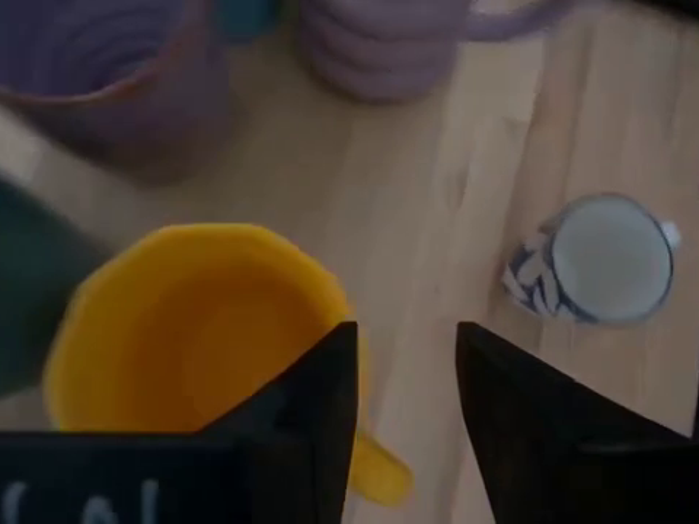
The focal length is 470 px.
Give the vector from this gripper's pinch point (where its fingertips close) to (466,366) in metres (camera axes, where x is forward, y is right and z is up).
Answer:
(-0.013, 0.009, -0.001)

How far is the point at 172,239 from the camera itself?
0.141 m

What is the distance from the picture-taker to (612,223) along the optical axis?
303 millimetres

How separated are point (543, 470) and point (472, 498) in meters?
0.348

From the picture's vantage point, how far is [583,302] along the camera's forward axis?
0.291m

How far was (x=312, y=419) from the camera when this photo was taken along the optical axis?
0.063m

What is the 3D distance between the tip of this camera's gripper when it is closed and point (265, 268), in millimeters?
78

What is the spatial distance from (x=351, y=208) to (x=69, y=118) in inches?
5.18

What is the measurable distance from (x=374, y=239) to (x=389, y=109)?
2.86 inches

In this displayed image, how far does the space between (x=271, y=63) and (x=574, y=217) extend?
0.209 m

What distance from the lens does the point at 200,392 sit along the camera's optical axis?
21.1 cm

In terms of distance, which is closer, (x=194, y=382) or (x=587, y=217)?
(x=194, y=382)

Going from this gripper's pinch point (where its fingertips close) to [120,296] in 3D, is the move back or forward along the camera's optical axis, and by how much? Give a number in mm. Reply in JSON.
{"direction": "forward", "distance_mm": 35}

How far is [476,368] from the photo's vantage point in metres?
0.089

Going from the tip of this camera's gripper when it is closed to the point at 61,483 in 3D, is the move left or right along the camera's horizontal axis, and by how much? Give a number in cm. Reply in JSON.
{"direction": "left", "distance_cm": 3.6}

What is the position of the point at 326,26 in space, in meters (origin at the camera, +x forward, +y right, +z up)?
(0.210, -0.010, 0.104)

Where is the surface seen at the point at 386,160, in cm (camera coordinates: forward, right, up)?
(25.2, 2.0, 5.4)

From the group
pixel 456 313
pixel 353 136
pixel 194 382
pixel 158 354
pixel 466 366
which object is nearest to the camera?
pixel 466 366

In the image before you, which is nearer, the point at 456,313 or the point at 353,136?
the point at 353,136

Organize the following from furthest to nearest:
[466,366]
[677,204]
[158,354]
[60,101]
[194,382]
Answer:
[677,204]
[194,382]
[158,354]
[60,101]
[466,366]

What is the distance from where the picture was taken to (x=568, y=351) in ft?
1.294

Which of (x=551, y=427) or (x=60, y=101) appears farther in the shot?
(x=60, y=101)

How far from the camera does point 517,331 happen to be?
0.394 meters

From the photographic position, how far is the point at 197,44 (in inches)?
6.33

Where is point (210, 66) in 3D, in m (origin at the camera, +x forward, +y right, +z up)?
(0.177, -0.051, 0.072)

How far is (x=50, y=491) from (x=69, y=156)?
0.245m

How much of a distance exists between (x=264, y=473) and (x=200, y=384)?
0.185m
